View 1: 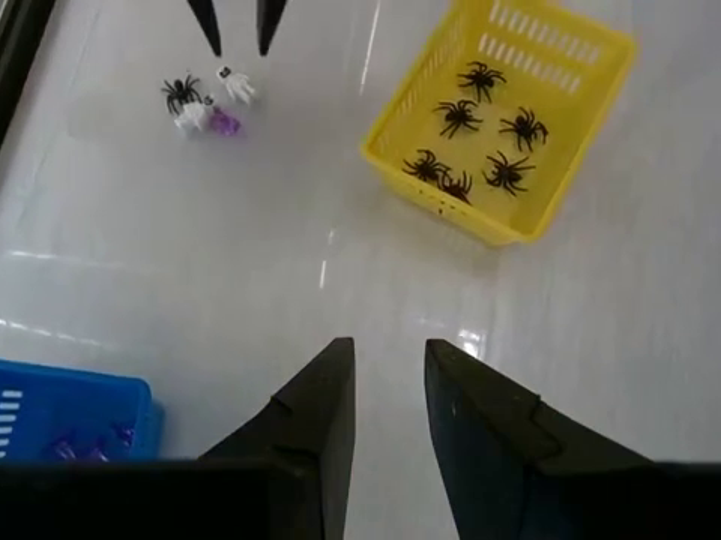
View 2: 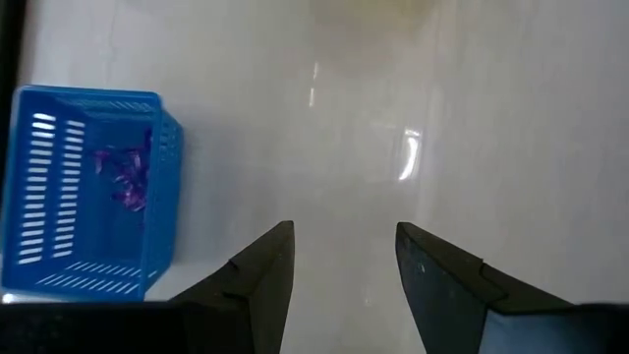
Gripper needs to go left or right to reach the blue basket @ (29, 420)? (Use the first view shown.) Left
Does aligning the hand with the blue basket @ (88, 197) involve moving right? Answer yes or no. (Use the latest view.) No
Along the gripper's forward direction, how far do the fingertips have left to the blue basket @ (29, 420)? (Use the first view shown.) Roughly 14.8 centimeters
